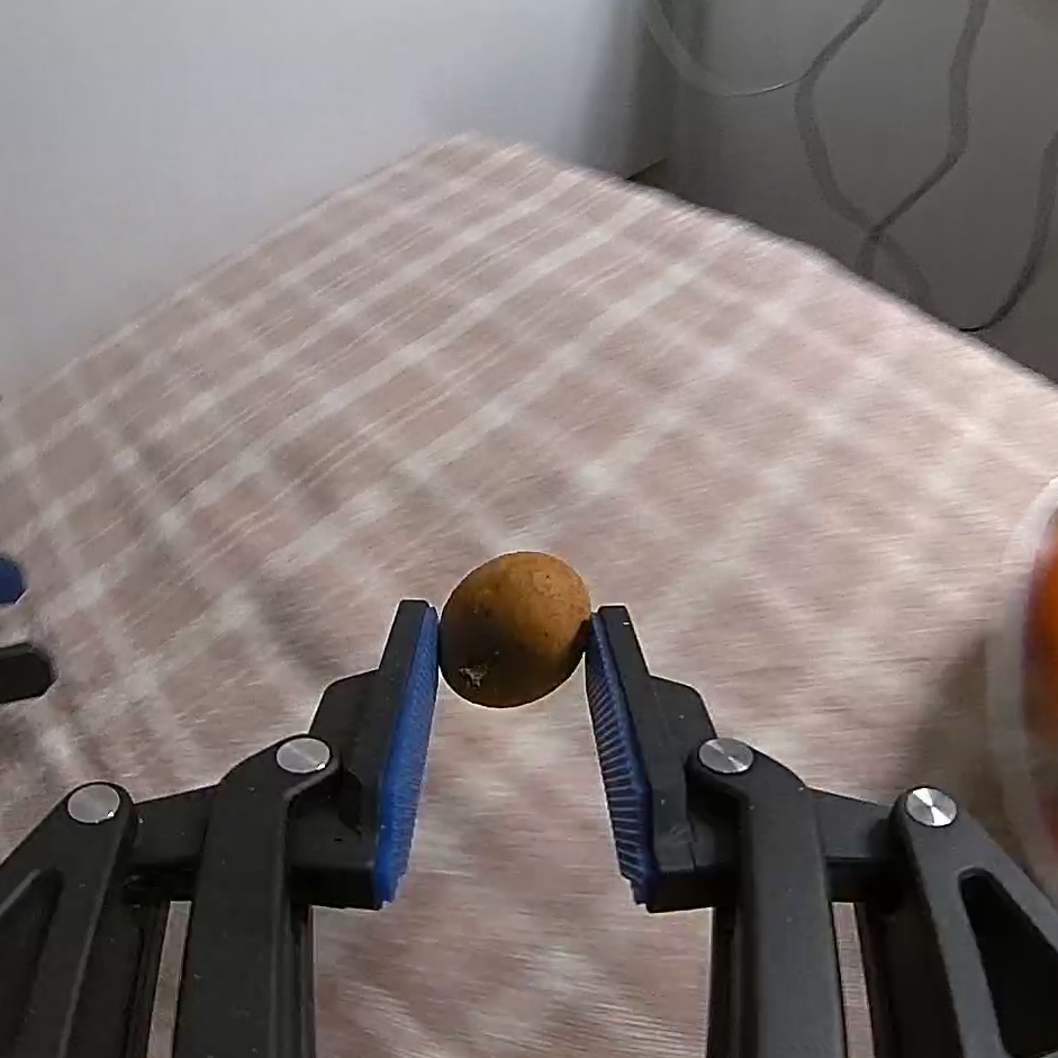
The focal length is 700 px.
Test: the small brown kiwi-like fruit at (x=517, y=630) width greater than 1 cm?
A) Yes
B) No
A)
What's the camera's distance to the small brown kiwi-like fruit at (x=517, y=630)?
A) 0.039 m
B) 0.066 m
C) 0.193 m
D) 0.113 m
D)
